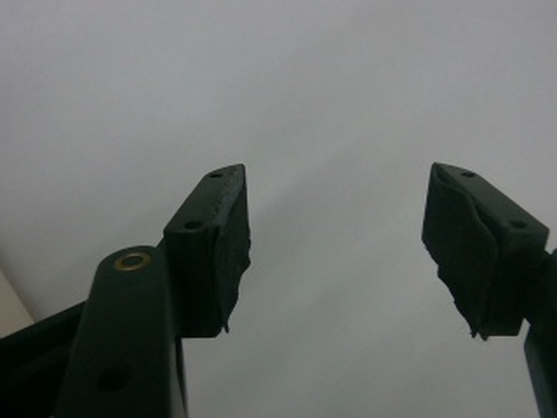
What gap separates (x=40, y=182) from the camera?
195 millimetres

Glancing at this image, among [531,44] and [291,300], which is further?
[531,44]

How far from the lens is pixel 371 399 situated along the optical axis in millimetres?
173

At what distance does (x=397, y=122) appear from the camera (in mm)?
198

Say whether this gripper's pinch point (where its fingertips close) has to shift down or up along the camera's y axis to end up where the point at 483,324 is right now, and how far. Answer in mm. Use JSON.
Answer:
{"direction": "down", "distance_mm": 23}

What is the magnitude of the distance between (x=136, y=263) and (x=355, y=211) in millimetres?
132

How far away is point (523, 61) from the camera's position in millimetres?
204

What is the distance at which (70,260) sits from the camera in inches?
7.38

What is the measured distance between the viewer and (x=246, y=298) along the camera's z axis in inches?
7.20

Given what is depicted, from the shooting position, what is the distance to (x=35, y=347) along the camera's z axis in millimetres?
71

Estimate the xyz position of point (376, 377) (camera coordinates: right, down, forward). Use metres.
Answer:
(0.047, 0.080, 0.175)

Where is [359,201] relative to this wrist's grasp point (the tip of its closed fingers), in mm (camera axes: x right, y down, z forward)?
(22, -6, 80)

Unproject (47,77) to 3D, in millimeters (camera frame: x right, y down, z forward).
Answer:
(-118, -68, 205)

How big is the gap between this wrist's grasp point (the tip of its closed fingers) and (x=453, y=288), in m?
0.036

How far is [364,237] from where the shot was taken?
0.187m

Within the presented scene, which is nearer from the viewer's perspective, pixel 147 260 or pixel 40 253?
pixel 147 260

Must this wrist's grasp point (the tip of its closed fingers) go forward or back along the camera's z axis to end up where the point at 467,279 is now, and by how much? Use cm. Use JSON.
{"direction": "back", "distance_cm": 2.7}

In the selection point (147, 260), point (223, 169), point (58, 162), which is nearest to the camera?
point (147, 260)

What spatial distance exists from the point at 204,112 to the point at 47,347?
14.9 centimetres

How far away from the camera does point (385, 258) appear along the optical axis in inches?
7.28

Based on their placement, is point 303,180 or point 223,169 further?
point 303,180

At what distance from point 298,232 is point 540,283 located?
0.125 metres

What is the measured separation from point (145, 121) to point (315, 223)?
0.102m

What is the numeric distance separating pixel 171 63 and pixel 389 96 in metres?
0.118

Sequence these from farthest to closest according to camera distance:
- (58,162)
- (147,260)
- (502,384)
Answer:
(58,162), (502,384), (147,260)

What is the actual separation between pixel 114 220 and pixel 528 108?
0.746ft

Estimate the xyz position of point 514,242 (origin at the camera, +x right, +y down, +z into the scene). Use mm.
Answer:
(46, 7, 70)
